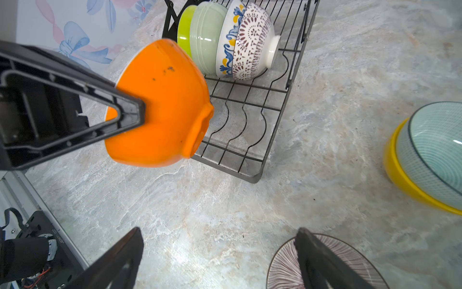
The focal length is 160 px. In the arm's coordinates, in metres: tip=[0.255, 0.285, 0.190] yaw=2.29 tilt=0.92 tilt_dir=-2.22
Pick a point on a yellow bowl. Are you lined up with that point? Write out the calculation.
Yellow bowl: at (398, 177)
Spot straight below the gripper: (251, 229)
Offset right in the image ≈ 0.176 m
Offset up in the image ≈ 0.054 m
Image right, in the arm's axes = (cos(yaw), sin(yaw)) = (cos(2.29), sin(2.29)) = (-0.659, 0.752)
Image up, in the arm's axes = (-sin(yaw), cos(yaw)) = (-0.752, -0.659)
Move = offset right × image right + offset up × image up = 0.176 × (-0.659, 0.752) + 0.054 × (-0.752, -0.659) = (-0.157, 0.097) m
New position = tip + move = (0.255, 0.285) + (-0.157, 0.097) = (0.098, 0.382) m
Distance to move = √((-0.157)² + 0.097²) = 0.185 m
Lined up (within 0.02 m)? 0.185 ≥ 0.02, so no
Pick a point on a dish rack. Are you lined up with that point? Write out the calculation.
Dish rack: at (249, 103)
Spot straight below the gripper: (251, 229)
Offset right in the image ≈ 0.012 m
Offset up in the image ≈ 0.211 m
Image right, in the arm's axes = (cos(yaw), sin(yaw)) = (cos(2.29), sin(2.29)) = (-0.659, 0.752)
Image up, in the arm's axes = (-sin(yaw), cos(yaw)) = (-0.752, -0.659)
Move = offset right × image right + offset up × image up = 0.012 × (-0.659, 0.752) + 0.211 × (-0.752, -0.659) = (-0.167, -0.130) m
New position = tip + move = (0.255, 0.285) + (-0.167, -0.130) = (0.088, 0.155) m
Distance to move = √((-0.167)² + (-0.130)²) = 0.212 m
Lined up (within 0.02 m)? 0.212 ≥ 0.02, so no
